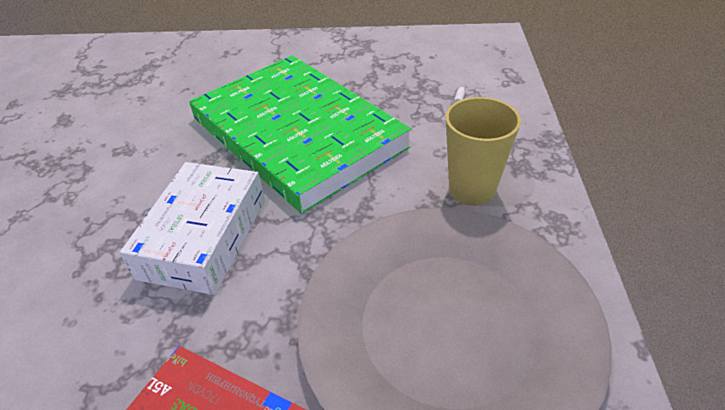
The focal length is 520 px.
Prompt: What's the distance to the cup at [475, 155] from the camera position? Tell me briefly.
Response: Roughly 19.7 inches.

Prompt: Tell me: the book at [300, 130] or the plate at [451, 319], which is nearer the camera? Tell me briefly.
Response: It's the plate.

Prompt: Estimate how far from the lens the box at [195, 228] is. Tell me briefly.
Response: The box at [195, 228] sits about 19.4 inches away.

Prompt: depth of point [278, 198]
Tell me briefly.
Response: It's roughly 22.9 inches from the lens.

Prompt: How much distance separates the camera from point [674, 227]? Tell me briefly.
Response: 63.4 inches from the camera.

